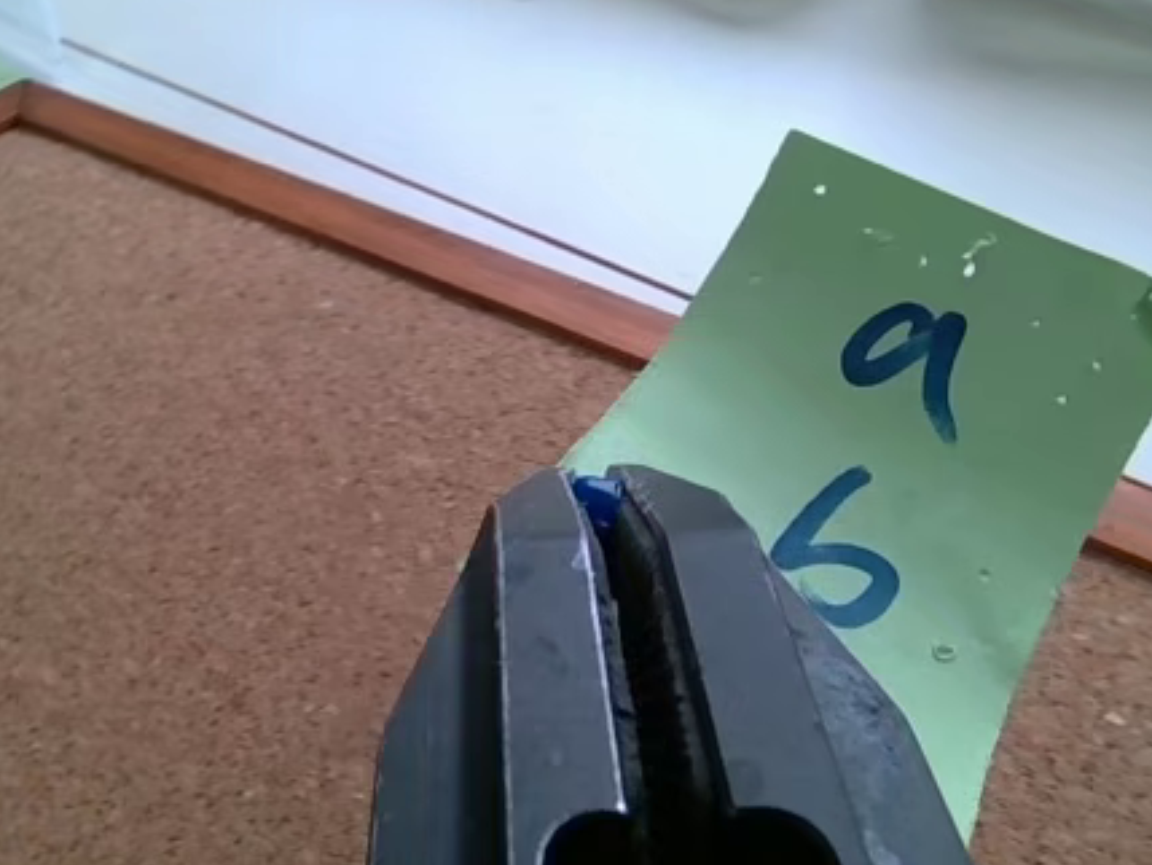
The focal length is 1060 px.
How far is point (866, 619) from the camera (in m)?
0.116
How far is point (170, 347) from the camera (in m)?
0.241
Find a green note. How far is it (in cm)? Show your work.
Location: (919, 436)
Edge pixels: (643, 373), (1070, 563)
Span in pixels = sqrt((1070 - 643)**2 + (563 - 373)**2) = 467 px
Actual span ~ 5.5 cm
Distance = focal length * actual span / span in pixels = 1060 * 5.5 / 467 = 12.5 cm
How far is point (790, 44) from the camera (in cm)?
34.5
